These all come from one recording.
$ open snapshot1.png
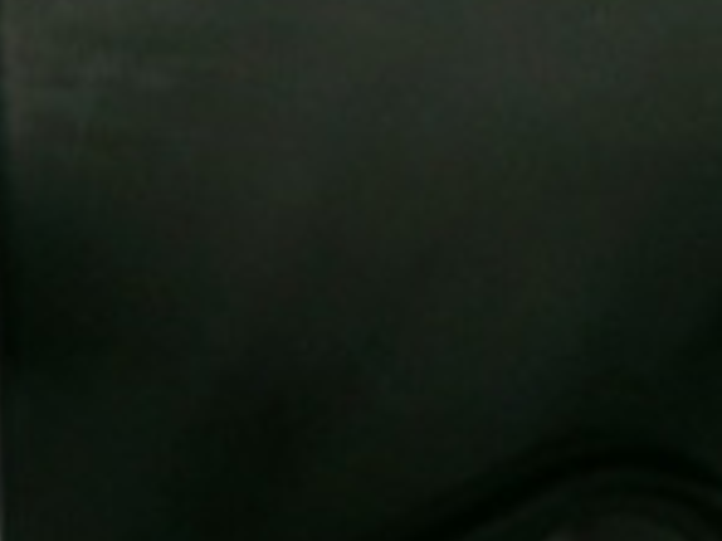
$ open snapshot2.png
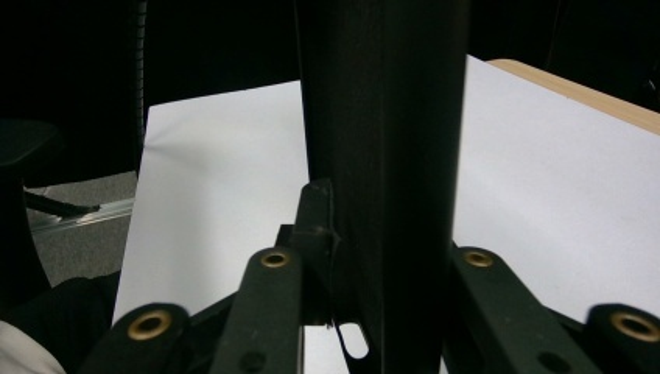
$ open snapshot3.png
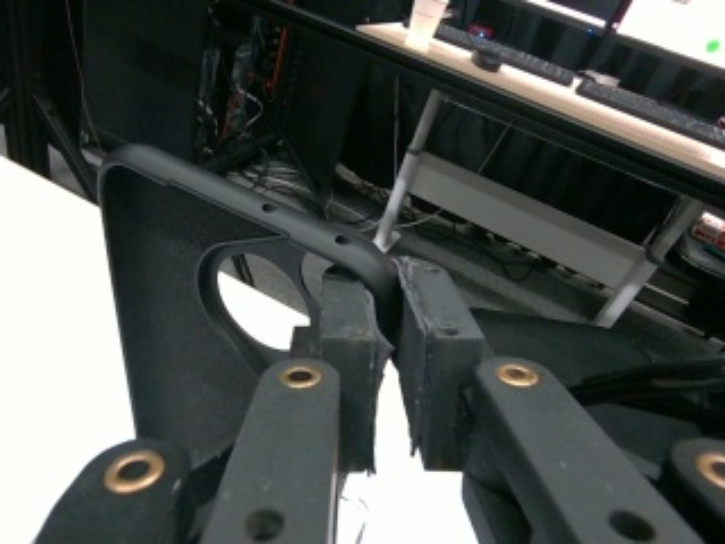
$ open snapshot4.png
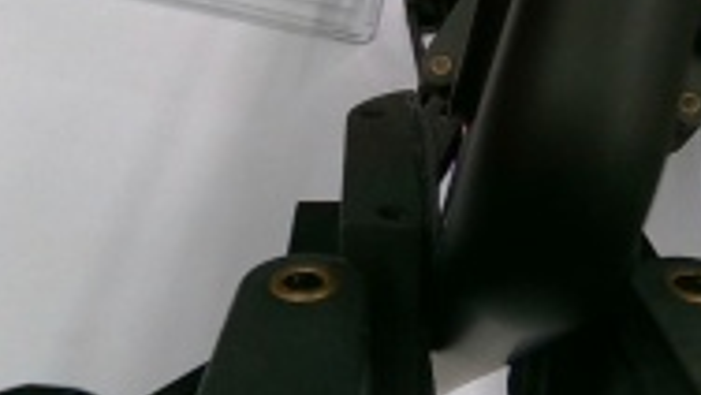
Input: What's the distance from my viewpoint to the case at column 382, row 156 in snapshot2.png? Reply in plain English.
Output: Relative to the camera, the case at column 382, row 156 in snapshot2.png sits at a depth of 5.3 centimeters.
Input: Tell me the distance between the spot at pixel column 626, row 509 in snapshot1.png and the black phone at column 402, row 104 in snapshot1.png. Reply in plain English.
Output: As the crow flies, the spot at pixel column 626, row 509 in snapshot1.png to the black phone at column 402, row 104 in snapshot1.png is 3.9 centimeters.
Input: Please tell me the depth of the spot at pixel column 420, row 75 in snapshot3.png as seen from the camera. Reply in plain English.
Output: Measured from the camera, the spot at pixel column 420, row 75 in snapshot3.png is 90.8 centimeters away.
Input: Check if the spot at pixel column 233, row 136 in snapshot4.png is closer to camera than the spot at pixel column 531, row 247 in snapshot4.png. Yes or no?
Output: No
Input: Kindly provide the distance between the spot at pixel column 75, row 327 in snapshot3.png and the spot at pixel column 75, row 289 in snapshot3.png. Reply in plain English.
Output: Between the spot at pixel column 75, row 327 in snapshot3.png and the spot at pixel column 75, row 289 in snapshot3.png, the distance is 4.0 centimeters.
